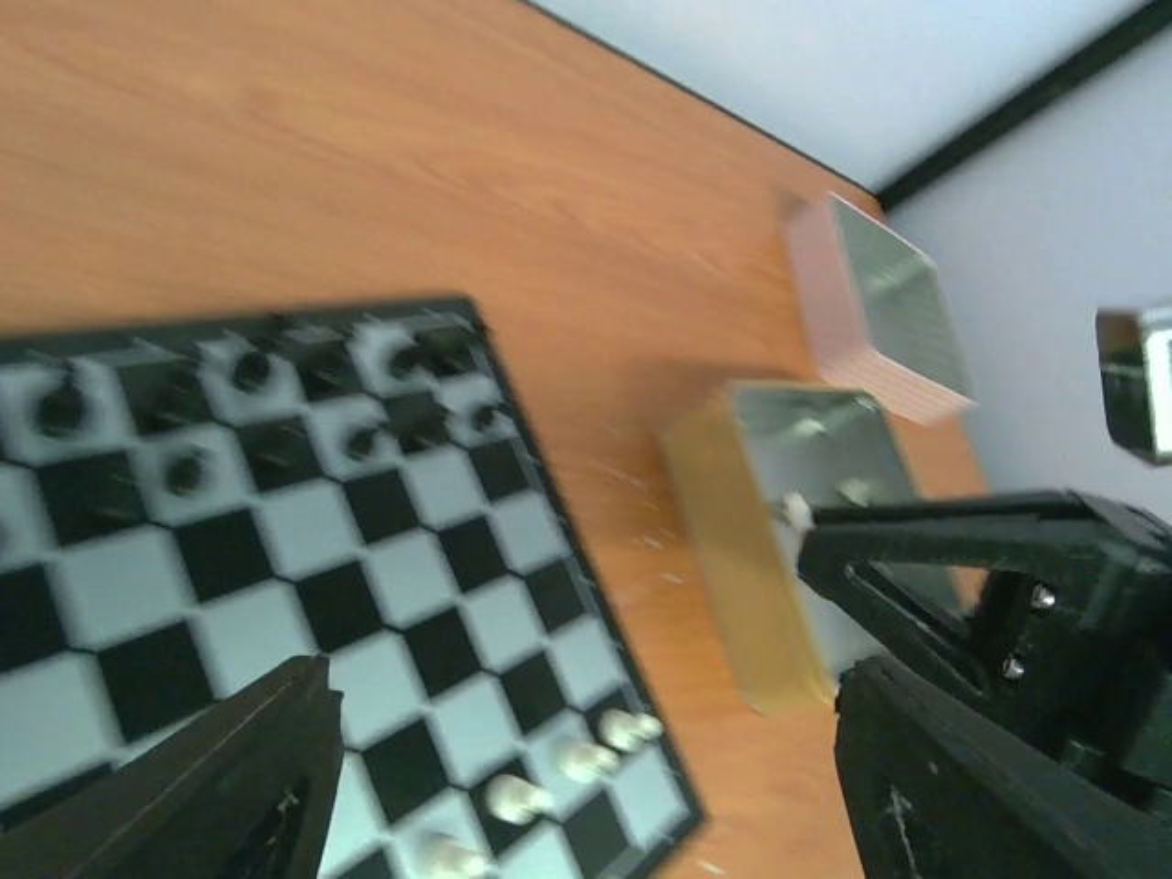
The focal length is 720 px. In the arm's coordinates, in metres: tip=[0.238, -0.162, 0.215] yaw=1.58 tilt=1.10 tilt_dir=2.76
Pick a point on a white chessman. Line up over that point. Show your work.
White chessman: at (583, 760)
Going straight down, the gripper lands at: (237, 791)
Error right in the image ≈ 0.132 m
Error up in the image ≈ 0.019 m
Image right, in the arm's axes = (cos(yaw), sin(yaw)) = (cos(1.58), sin(1.58)) = (-0.009, 1.000)
Image up, in the arm's axes = (-sin(yaw), cos(yaw)) = (-1.000, -0.009)
Move = error right · image right + error up · image up = 0.132 · (-0.009, 1.000) + 0.019 · (-1.000, -0.009) = (-0.020, 0.132) m
New position = tip + move = (0.238, -0.162) + (-0.020, 0.132) = (0.218, -0.030) m
Distance to move = √((-0.020)² + 0.132²) = 0.134 m
Lined up already (within 0.02 m)? 0.134 ≥ 0.02, so no
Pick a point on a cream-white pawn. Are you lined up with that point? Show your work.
Cream-white pawn: at (519, 801)
Going straight down, the gripper lands at: (237, 791)
Error right in the image ≈ 0.102 m
Error up in the image ≈ 0.002 m
Image right, in the arm's axes = (cos(yaw), sin(yaw)) = (cos(1.58), sin(1.58)) = (-0.009, 1.000)
Image up, in the arm's axes = (-sin(yaw), cos(yaw)) = (-1.000, -0.009)
Move = error right · image right + error up · image up = 0.102 · (-0.009, 1.000) + 0.002 · (-1.000, -0.009) = (-0.003, 0.102) m
New position = tip + move = (0.238, -0.162) + (-0.003, 0.102) = (0.235, -0.060) m
Distance to move = √((-0.003)² + 0.102²) = 0.102 m
Lined up (within 0.02 m)? 0.102 ≥ 0.02, so no
